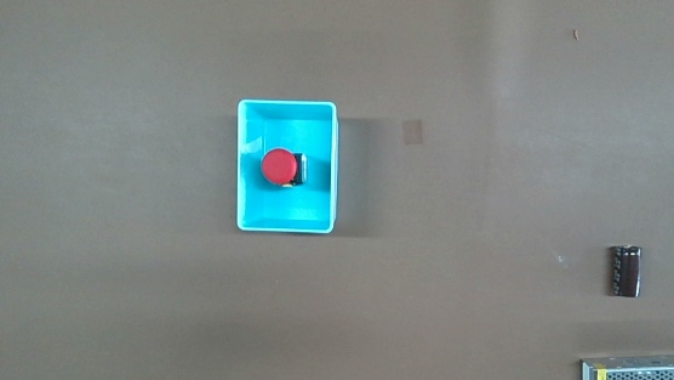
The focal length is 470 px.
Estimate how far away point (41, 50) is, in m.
0.584
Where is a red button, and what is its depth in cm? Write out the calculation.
Position in the image: (279, 165)
Opposite edges: (280, 148), (280, 185)
Apparent size = 185 - 148 = 37 px
Actual size: about 4.0 cm
Distance from the camera = focal length * actual size / apparent size = 470 * 4.0 / 37 = 50.8 cm
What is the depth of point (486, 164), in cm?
58.7
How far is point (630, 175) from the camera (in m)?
0.584
